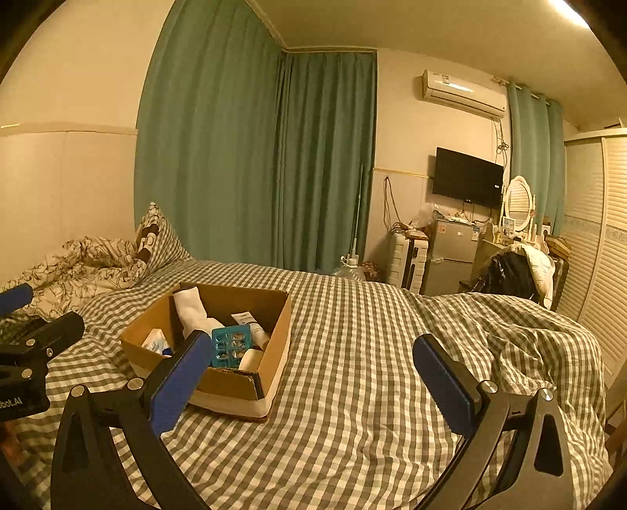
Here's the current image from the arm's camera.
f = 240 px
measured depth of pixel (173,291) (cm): 37.1
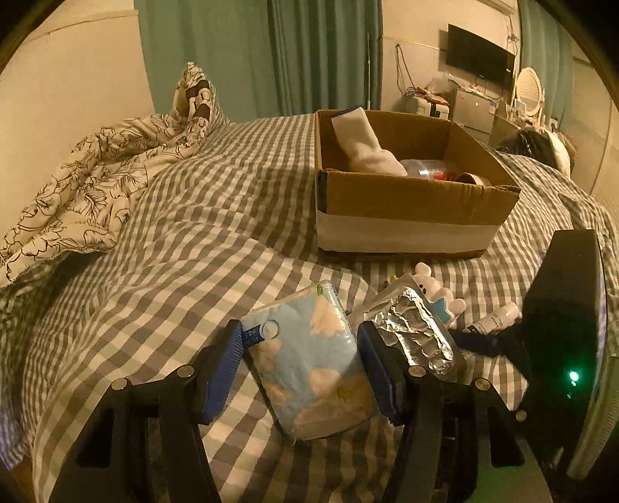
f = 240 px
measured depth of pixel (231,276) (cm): 15.8
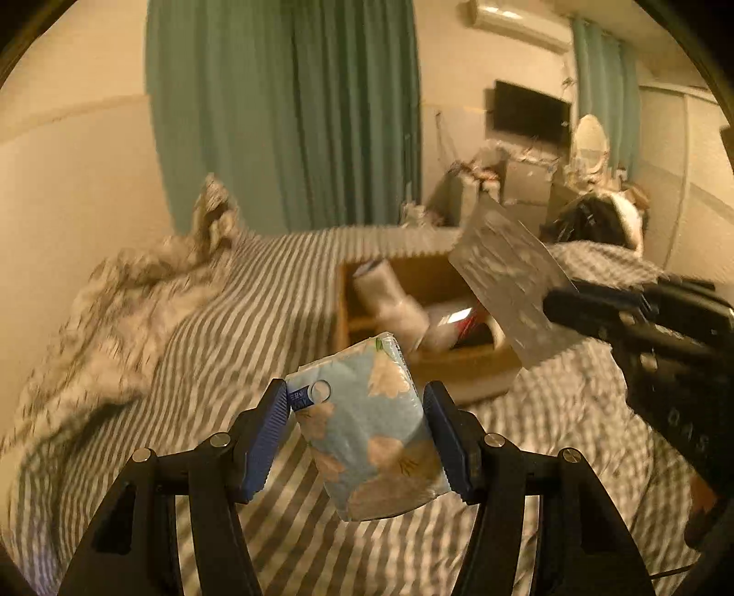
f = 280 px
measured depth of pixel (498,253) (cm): 13.6
